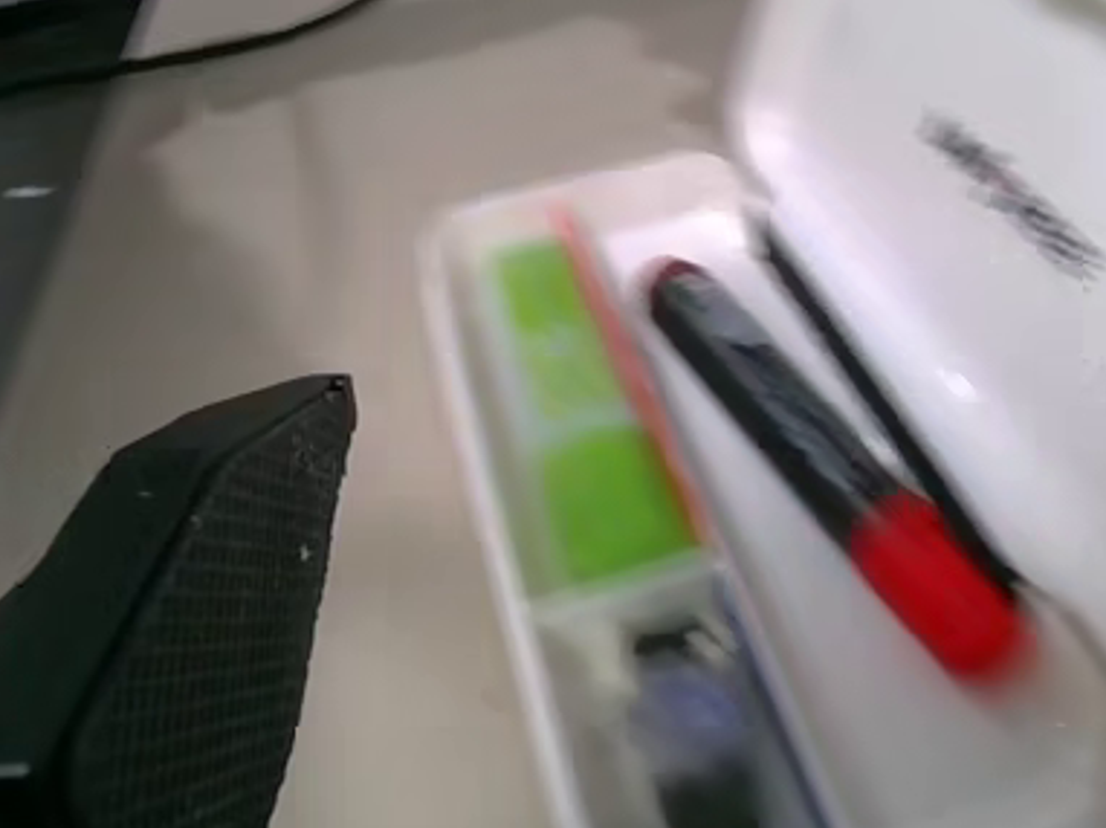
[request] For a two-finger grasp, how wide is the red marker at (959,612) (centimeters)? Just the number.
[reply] 1.5
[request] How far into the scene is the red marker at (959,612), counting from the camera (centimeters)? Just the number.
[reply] 18.9
